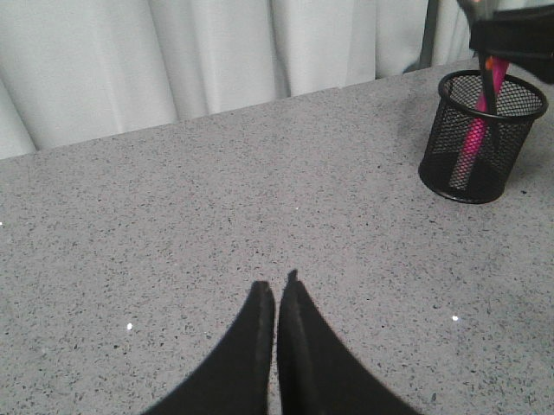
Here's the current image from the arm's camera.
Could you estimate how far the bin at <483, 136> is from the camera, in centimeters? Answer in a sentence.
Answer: Along the camera's viewing axis, the bin at <483, 136> is 35.8 cm out.
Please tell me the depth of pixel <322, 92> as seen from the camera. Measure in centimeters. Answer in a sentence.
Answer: The range from the camera to pixel <322, 92> is 56.8 cm.
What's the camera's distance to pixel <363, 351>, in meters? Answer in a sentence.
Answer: Seen from the camera, pixel <363, 351> lies at a depth of 0.292 m.
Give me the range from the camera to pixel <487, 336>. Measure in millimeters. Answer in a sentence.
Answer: Seen from the camera, pixel <487, 336> lies at a depth of 298 mm.
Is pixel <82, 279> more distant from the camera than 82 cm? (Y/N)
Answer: N.
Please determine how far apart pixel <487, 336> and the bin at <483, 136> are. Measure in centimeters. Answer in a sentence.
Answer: Between pixel <487, 336> and the bin at <483, 136>, the distance is 16.0 cm.
